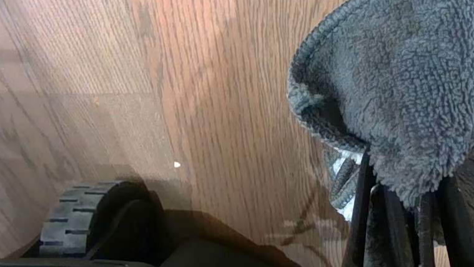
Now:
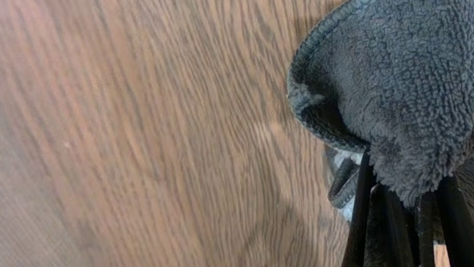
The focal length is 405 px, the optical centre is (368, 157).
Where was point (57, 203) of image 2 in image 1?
out of view
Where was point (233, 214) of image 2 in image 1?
[270, 5]
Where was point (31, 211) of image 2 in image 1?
out of view
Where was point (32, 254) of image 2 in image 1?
[97, 41]
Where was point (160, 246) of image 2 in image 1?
[205, 37]
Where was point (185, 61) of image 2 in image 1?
out of view
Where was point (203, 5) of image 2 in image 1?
out of view
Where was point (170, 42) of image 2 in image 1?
out of view
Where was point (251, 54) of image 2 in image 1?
out of view
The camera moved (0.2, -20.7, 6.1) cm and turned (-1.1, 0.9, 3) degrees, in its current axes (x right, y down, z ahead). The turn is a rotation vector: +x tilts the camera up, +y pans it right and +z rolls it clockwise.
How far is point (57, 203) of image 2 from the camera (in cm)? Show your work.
In image 1: out of view, so can't triangulate
Depth ≈ 33.8 cm
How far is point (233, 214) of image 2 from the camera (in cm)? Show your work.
In image 1: (270, 5)
Lens distortion: small
Without the rotation = (270, 5) rotated by (1.1, -0.9, -3) degrees = (254, 1)
Parallax in y = 1 − 214 = -213 px
Pixels from centre = 1 − 157 = -156 px
Depth = (focal length × move down − pixels from centre × move ahead) / parallax = (405 × (-20.7) − (-156) × 6.1) / (-213) = (-8383.5 − (-951.6)) / (-213) = -7431.9 / (-213) = 34.9 cm
